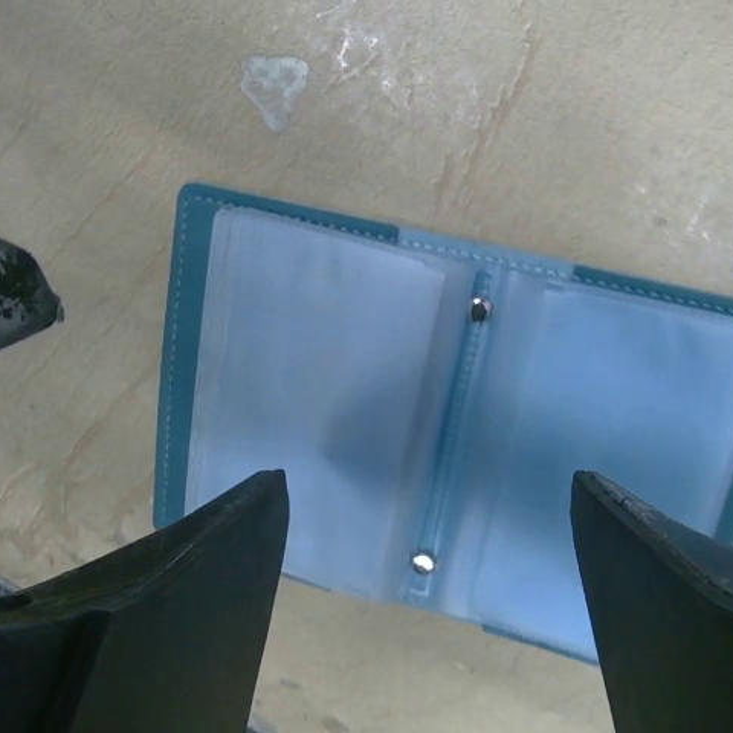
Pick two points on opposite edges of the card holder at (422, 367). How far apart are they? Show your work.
Real size ≈ 10.0 cm
Edge pixels: (523, 641), (603, 272)
Size in the image = √((603 − 523)² + (641 − 272)²) = 378 px
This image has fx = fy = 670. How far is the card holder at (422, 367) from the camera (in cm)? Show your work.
Distance from the camera = focal length × real size / size in the image = 670 × 10.0 / 378 = 17.7 cm
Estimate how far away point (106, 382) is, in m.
0.189
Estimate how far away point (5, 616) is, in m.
0.063
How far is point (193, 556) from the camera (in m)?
0.090
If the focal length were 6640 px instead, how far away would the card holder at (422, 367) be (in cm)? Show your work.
Distance from the camera = focal length × real size / size in the image = 6640 × 10.0 / 378 = 175.7 cm
